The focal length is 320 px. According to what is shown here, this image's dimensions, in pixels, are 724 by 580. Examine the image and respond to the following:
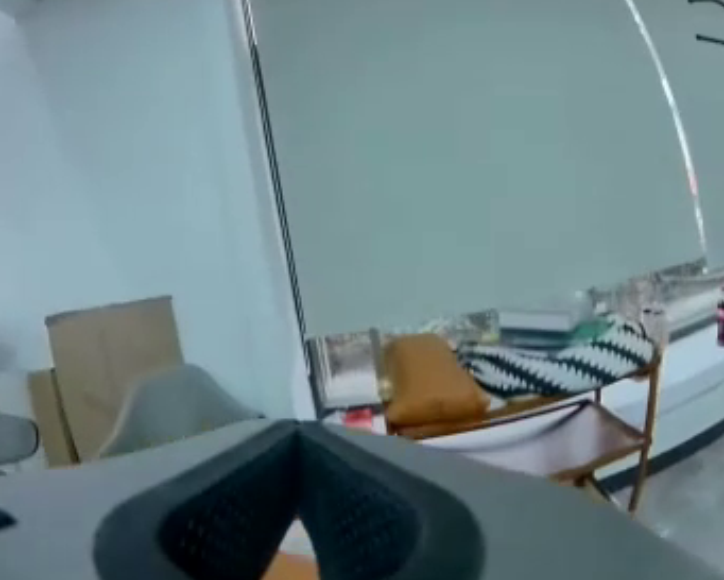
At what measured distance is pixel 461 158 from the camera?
1.055 metres

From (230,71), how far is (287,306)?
0.805 meters

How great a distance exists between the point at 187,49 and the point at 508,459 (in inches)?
64.62

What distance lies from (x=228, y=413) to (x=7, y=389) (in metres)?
1.060

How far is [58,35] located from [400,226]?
5.849 ft

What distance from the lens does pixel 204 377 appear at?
0.932m

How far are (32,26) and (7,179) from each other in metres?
0.856

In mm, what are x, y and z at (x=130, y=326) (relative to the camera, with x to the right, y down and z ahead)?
(-777, 137, 909)

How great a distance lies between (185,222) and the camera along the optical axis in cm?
90.7

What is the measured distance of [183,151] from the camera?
34.72 inches

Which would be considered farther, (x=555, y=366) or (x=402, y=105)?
(x=402, y=105)

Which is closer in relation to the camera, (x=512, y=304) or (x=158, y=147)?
(x=158, y=147)

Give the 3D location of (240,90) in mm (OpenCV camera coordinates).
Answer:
(-368, -644, 863)

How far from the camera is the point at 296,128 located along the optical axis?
1039 millimetres

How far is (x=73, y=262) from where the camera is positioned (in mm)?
909

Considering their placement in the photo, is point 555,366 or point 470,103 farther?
point 470,103

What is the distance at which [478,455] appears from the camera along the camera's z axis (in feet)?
2.812

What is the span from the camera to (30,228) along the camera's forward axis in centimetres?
89.1

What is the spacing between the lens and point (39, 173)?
86.6cm

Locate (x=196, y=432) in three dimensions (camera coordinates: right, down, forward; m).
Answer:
(-0.506, 0.465, 0.888)

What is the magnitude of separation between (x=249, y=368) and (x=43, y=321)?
959 millimetres
